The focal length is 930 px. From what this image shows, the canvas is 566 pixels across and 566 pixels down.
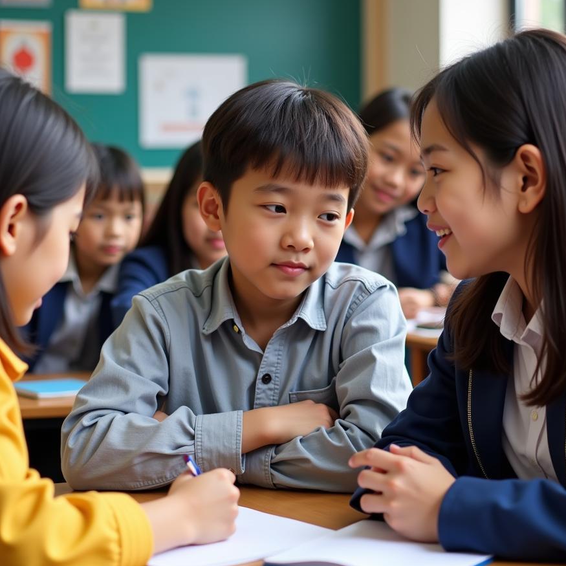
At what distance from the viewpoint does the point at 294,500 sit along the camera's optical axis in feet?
3.99

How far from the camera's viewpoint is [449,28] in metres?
4.39

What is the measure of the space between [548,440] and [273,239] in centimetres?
50

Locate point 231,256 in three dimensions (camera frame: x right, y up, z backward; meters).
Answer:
(-0.08, 0.04, -1.46)

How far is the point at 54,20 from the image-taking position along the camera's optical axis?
460 cm

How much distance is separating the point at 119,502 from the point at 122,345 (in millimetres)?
460

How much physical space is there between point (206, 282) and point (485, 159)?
0.55m

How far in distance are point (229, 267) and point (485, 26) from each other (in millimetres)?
3364

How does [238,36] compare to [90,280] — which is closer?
[90,280]

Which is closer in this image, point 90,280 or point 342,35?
point 90,280

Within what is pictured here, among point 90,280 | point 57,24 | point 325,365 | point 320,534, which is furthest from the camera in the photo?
point 57,24

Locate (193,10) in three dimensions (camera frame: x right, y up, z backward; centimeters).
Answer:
(-46, 140, -476)

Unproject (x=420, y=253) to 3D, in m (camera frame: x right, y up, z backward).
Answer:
(0.50, 0.11, -3.40)

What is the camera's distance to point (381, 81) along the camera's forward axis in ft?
16.1

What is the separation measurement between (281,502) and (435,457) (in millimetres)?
205

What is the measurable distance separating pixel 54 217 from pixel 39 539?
1.16ft

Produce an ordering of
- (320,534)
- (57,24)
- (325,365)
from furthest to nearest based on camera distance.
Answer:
(57,24) → (325,365) → (320,534)

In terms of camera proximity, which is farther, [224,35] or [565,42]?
[224,35]

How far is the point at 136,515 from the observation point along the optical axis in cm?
93

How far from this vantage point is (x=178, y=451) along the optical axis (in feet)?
4.09

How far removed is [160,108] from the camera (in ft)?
15.5

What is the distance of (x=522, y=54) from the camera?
1.10 meters

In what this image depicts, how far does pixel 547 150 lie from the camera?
1.06 m
